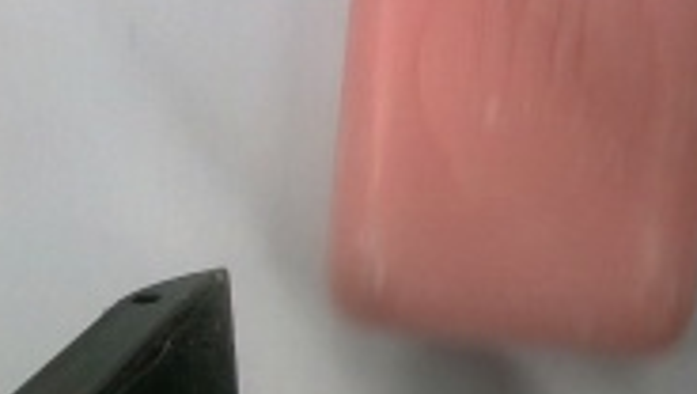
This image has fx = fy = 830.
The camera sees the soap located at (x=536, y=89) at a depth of 10.9 cm.
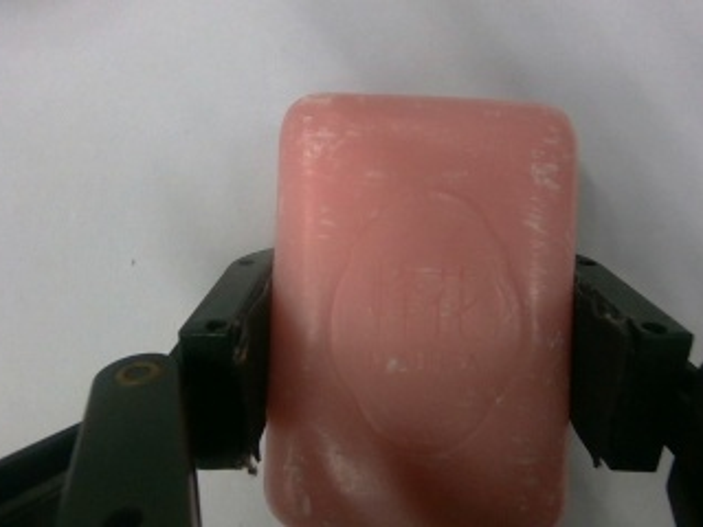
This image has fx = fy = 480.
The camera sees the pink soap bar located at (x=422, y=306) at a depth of 7.0 cm.
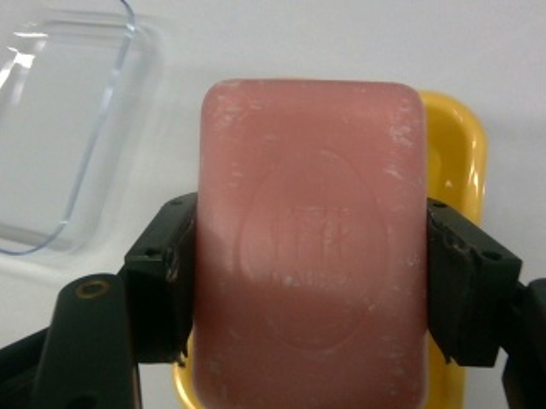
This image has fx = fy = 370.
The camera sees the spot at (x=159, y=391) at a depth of 15.9 cm.
